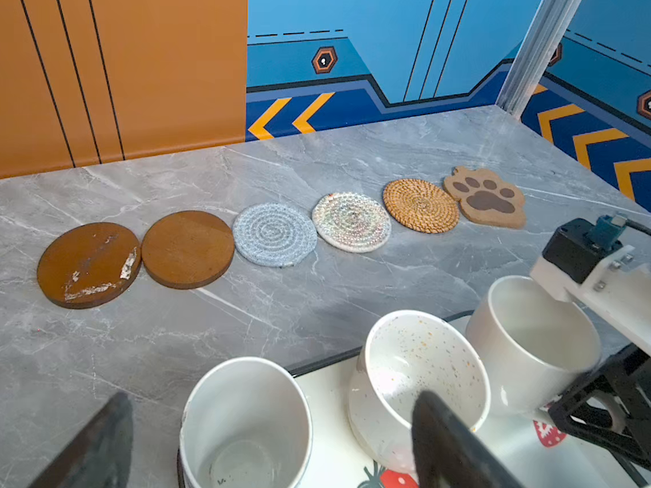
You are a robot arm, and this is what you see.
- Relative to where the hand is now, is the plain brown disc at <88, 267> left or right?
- Easy: left.
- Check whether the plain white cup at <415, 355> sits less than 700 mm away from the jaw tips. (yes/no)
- Yes.
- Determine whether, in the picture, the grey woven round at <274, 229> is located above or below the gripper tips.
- In the picture, the grey woven round at <274, 229> is above the gripper tips.
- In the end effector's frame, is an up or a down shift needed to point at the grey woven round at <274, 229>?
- Move the gripper down.
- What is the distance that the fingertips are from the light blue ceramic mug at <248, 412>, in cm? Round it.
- Distance is 23 cm.
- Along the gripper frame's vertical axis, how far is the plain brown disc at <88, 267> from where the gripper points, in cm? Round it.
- The gripper should go 17 cm down.
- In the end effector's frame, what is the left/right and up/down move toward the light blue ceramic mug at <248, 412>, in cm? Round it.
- Go 2 cm left and 19 cm down.
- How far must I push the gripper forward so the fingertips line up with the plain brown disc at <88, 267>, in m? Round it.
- 0.29 m or so.
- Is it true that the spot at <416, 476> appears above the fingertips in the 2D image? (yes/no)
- No.
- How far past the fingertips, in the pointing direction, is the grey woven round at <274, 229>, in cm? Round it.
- Around 36 cm forward.
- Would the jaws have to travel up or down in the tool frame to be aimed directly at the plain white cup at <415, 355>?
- Move down.
